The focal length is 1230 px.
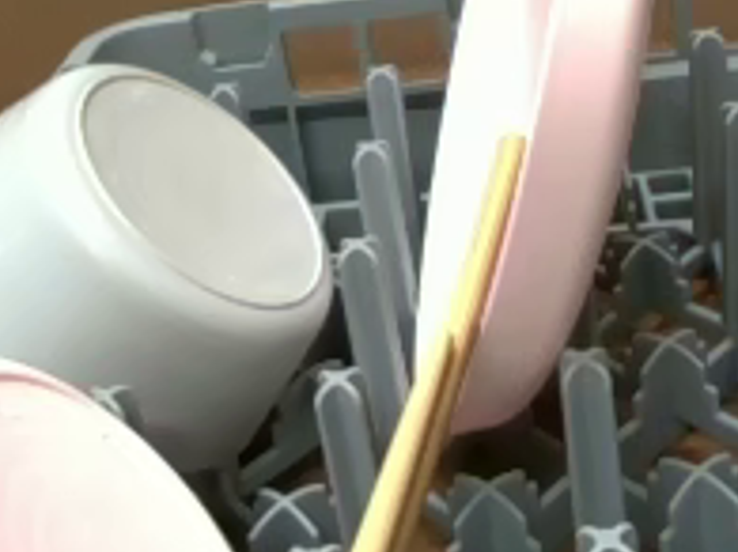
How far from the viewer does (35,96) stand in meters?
0.324

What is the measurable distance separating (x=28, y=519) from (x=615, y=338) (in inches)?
9.02

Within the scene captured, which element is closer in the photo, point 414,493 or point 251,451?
point 414,493

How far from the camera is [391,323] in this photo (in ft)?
1.044

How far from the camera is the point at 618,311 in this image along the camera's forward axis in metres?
0.402

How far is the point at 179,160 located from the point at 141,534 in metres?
0.122

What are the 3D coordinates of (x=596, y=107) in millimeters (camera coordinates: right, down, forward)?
(43, -32, 228)

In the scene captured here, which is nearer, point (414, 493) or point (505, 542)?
point (414, 493)

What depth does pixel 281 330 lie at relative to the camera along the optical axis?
0.321 meters

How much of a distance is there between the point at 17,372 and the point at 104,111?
0.100 meters

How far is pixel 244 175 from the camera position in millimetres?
352

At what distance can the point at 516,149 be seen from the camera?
251 mm

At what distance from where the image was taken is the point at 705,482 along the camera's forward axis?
1.033 ft

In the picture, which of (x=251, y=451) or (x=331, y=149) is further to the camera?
(x=331, y=149)

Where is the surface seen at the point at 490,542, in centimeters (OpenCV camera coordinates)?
(3.2, 6.8, 33.0)

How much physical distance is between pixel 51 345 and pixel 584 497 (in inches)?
5.10

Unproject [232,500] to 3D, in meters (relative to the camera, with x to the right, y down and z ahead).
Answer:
(-0.037, 0.060, 0.343)

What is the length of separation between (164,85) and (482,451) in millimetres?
138

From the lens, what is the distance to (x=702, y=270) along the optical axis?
1.381 feet

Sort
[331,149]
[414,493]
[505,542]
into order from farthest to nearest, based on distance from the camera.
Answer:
[331,149], [505,542], [414,493]

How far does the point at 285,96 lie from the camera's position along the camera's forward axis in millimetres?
456

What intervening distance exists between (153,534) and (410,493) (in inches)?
2.04

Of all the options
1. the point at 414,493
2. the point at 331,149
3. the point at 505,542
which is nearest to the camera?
the point at 414,493
